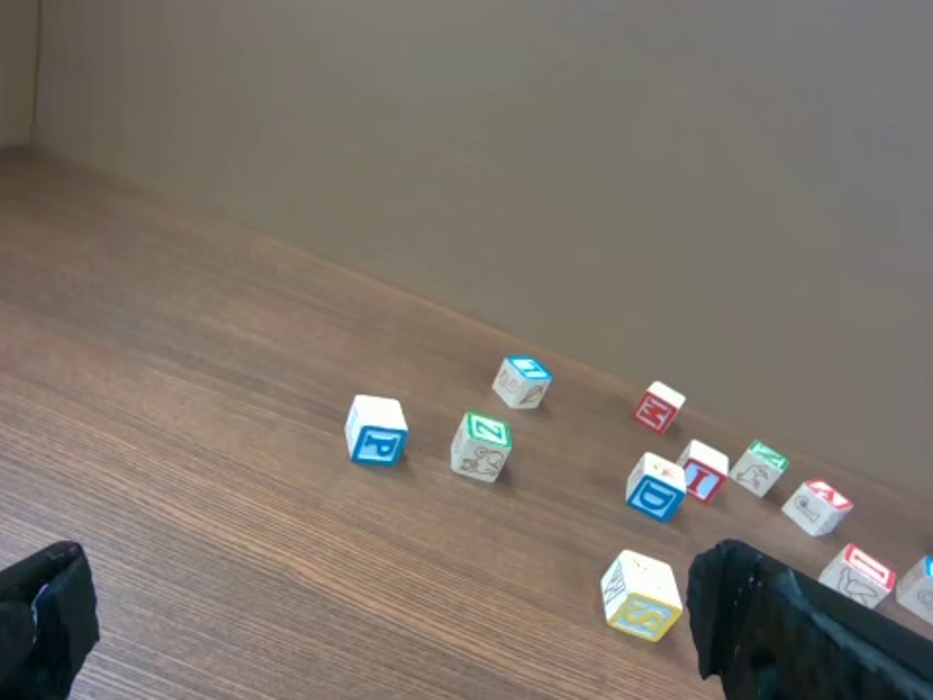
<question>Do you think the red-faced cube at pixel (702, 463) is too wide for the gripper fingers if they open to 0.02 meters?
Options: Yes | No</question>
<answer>Yes</answer>
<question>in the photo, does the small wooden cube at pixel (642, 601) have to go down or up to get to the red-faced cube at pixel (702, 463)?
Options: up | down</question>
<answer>up</answer>
